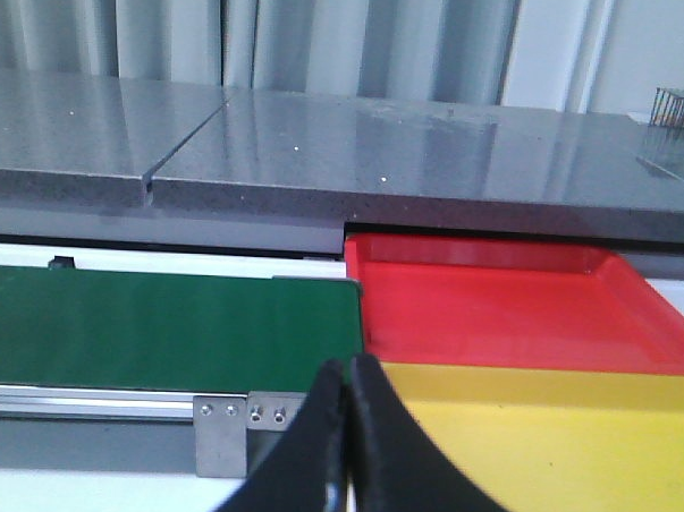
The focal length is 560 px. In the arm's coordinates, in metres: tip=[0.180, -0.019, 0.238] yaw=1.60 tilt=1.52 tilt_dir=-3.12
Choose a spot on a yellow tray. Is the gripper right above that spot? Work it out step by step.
Yellow tray: at (551, 449)
Where the gripper would land: below the image
Gap right in the image ≈ 0.155 m
Gap up in the image ≈ 0.228 m
Image right, in the arm's axes = (cos(yaw), sin(yaw)) = (cos(1.60), sin(1.60)) = (-0.029, 1.000)
Image up, in the arm's axes = (-sin(yaw), cos(yaw)) = (-1.000, -0.029)
Move = gap right * image right + gap up * image up = 0.155 * (-0.029, 1.000) + 0.228 * (-1.000, -0.029) = (-0.232, 0.148) m
Target = tip + move = (0.180, -0.019) + (-0.232, 0.148) = (-0.052, 0.129) m
Distance to move = sqrt((-0.232)^2 + 0.148^2) = 0.275 m
Lined up (within 0.02 m)? 0.275 >= 0.02, so no
